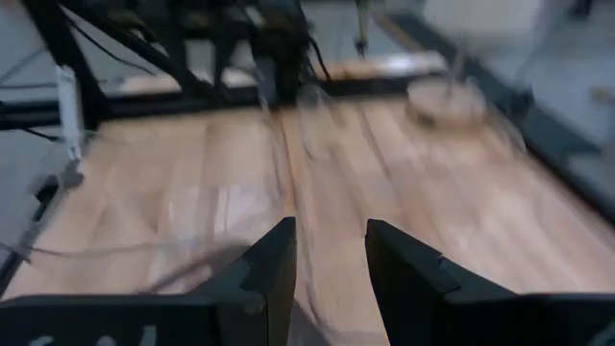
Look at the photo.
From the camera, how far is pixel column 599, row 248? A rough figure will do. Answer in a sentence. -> From where the picture was taken, pixel column 599, row 248 is about 376 millimetres away.
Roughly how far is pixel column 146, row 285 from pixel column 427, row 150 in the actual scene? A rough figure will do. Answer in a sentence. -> The 3D distance between pixel column 146, row 285 and pixel column 427, row 150 comes to 449 millimetres.
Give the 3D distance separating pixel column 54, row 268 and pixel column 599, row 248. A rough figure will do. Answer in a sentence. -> The segment joining pixel column 54, row 268 and pixel column 599, row 248 has a length of 651 millimetres.
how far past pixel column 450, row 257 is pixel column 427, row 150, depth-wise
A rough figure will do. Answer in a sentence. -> Pixel column 427, row 150 is more remote from the camera than pixel column 450, row 257 by 148 millimetres.
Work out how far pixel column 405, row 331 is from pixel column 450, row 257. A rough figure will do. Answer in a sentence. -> distance from pixel column 405, row 331 to pixel column 450, row 257 is roughly 335 millimetres
